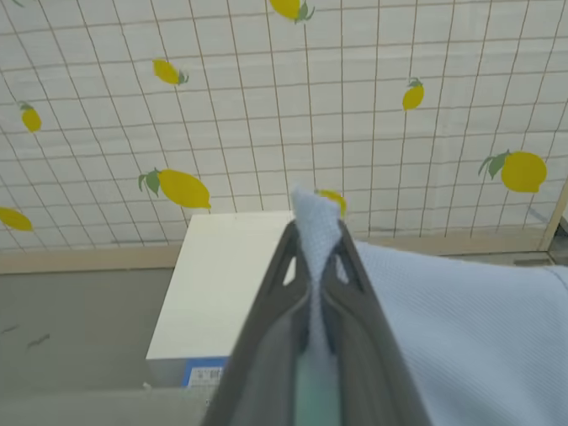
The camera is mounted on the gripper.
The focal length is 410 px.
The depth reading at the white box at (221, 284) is 25 inches.
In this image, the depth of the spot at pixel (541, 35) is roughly 21 inches.
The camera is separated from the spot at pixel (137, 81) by 24 inches.
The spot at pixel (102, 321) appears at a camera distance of 31 inches.
